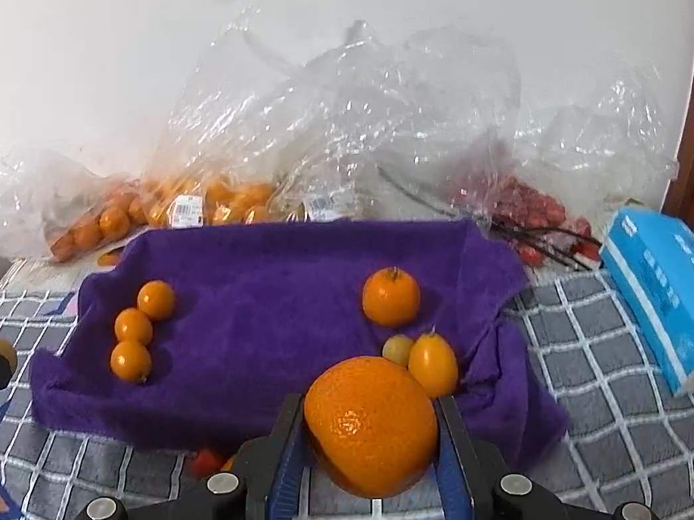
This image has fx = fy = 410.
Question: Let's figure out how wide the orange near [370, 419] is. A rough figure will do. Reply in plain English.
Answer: The estimated width of the orange near [370, 419] is 3 centimetres.

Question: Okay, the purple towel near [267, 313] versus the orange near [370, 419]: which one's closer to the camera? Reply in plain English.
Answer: Between the purple towel near [267, 313] and the orange near [370, 419], the one closer to the camera is the orange.

